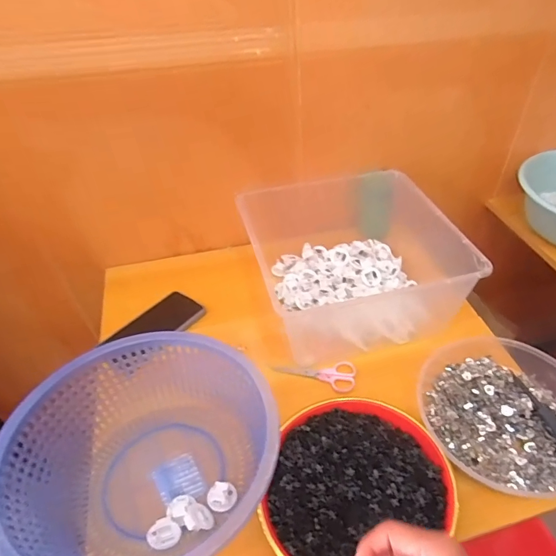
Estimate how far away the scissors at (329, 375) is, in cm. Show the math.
Edges: (272, 368), (356, 369)
True size parallel to the image plane ≈ 12.4 cm
Apparent size = sqrt((356 - 272)^2 + (369 - 368)^2) = 84 px
Focal length ≈ 420 px
Distance from the camera = focal length * true size / apparent size = 420 * 12.4 / 84 = 62.0 cm
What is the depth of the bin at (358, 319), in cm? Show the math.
Edges: (285, 332), (489, 261)
True size parallel to the image plane ≈ 35.4 cm
Apparent size = sqrt((489 - 285)^2 + (332 - 261)^2) = 216 px
Distance from the camera = focal length * true size / apparent size = 420 * 35.4 / 216 = 68.8 cm
